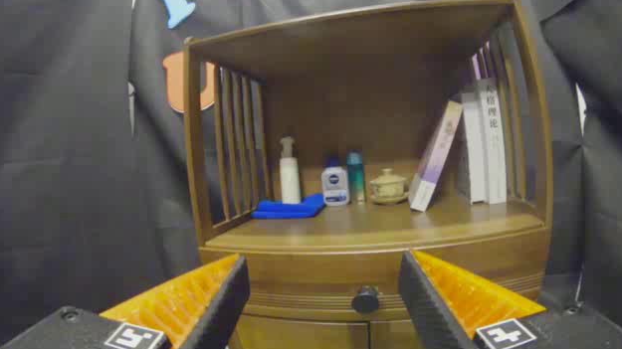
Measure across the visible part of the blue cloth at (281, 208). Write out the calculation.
True size ~ 16.3 cm
Opposite edges: (251, 213), (323, 203)
Apparent size = sqrt((323 - 251)**2 + (213 - 203)**2) = 73 px
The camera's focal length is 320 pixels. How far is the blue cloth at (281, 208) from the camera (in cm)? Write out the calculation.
Distance from the camera = focal length * true size / apparent size = 320 * 16.3 / 73 = 71.5 cm
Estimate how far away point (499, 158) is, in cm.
54.0
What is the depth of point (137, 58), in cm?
122.2
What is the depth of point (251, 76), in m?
0.76
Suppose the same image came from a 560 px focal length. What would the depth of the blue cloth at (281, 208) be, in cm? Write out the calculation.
Distance from the camera = focal length * true size / apparent size = 560 * 16.3 / 73 = 125.0 cm
